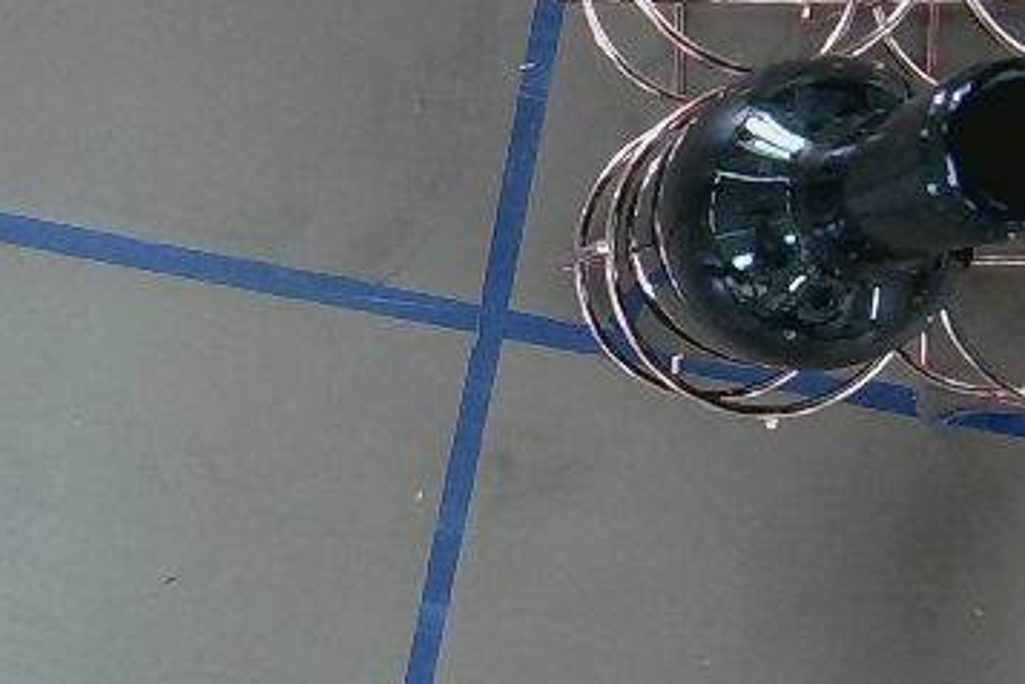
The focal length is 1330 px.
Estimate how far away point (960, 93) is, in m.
0.21
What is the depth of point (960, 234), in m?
0.22
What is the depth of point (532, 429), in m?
0.46
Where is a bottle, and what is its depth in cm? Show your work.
Location: (831, 193)
Edges: (876, 355), (880, 68)
Size in pixels = sqrt((880 - 876)^2 + (355 - 68)^2) = 287 px
Physical size: about 6.3 cm
Depth = focal length * physical size / size in pixels = 1330 * 6.3 / 287 = 29.2 cm
